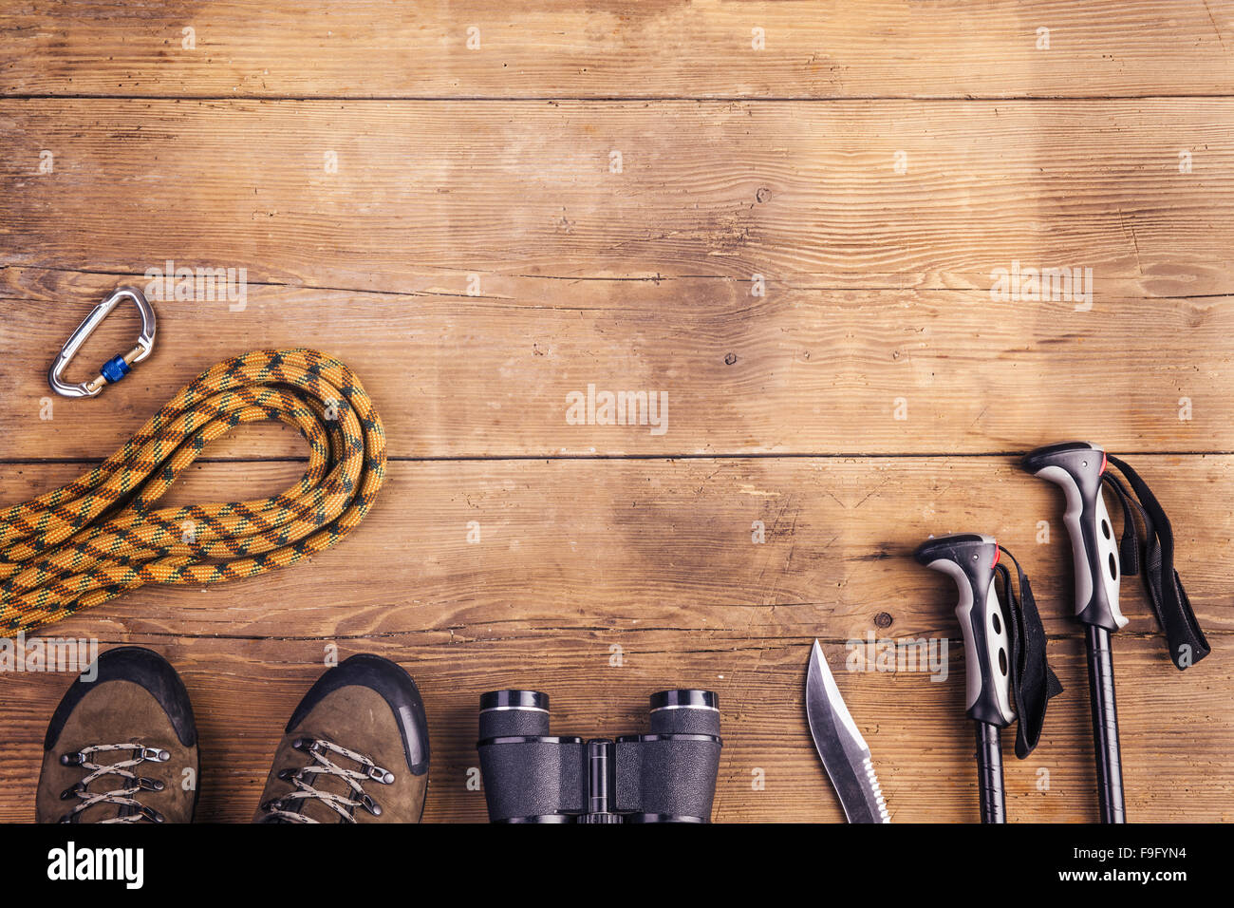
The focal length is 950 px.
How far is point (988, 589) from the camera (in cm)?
72.9
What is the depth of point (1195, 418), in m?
0.788
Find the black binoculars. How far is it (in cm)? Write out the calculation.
Location: (600, 763)
Edges: (481, 765), (719, 763)
Span in the image = √((719 − 481)² + (765 − 763)²) = 238 px
Real span ≈ 17.5 cm
Distance from the camera = focal length × real span / span in the image = 950 × 17.5 / 238 = 69.9 cm
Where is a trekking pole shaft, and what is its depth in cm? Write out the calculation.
Location: (1105, 726)
Edges: (1093, 624), (1114, 822)
Span in the image = √((1114 − 1093)² + (822 − 624)²) = 199 px
Real span ≈ 15.3 cm
Distance from the camera = focal length × real span / span in the image = 950 × 15.3 / 199 = 73.0 cm
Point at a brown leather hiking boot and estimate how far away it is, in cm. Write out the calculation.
Location: (352, 750)
Edges: (295, 822), (410, 676)
Span in the image = √((410 − 295)² + (822 − 676)²) = 186 px
Real span ≈ 14.3 cm
Distance from the camera = focal length × real span / span in the image = 950 × 14.3 / 186 = 73.0 cm
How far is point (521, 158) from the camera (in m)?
0.789
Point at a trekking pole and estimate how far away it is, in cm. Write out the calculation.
Location: (1091, 596)
Edges: (1073, 441), (1121, 820)
Span in the image = √((1121 − 1073)² + (820 − 441)²) = 382 px
Real span ≈ 29.9 cm
Distance from the camera = focal length × real span / span in the image = 950 × 29.9 / 382 = 74.4 cm
